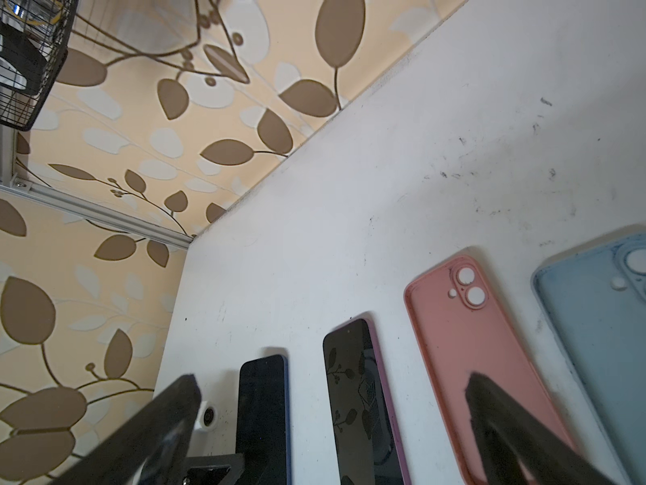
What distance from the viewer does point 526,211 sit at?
21.7 cm

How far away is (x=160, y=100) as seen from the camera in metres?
0.50

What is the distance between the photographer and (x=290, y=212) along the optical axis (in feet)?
1.60

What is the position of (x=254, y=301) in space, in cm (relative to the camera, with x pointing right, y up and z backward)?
(-11.9, -9.6, -48.1)

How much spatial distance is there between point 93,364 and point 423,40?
3.109ft

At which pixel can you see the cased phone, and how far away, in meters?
(264,403), 0.368 meters

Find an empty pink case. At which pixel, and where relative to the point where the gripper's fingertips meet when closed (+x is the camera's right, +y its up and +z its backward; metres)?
[476,348], offset (0.117, -0.028, -0.114)

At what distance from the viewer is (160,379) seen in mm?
689

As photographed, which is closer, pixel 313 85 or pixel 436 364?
pixel 436 364

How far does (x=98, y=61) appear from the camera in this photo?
43.8 centimetres

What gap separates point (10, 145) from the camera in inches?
21.52

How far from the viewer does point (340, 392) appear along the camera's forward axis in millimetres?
285

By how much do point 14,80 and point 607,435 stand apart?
58.2 cm

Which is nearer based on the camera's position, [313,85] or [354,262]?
[354,262]

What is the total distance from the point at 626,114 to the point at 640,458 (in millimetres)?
206

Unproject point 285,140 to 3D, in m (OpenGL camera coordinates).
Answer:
(-0.077, 0.201, -0.568)

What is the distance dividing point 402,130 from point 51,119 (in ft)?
2.15

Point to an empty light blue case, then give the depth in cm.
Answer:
(640, 357), 15.2 cm

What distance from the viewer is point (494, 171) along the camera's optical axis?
0.24 meters
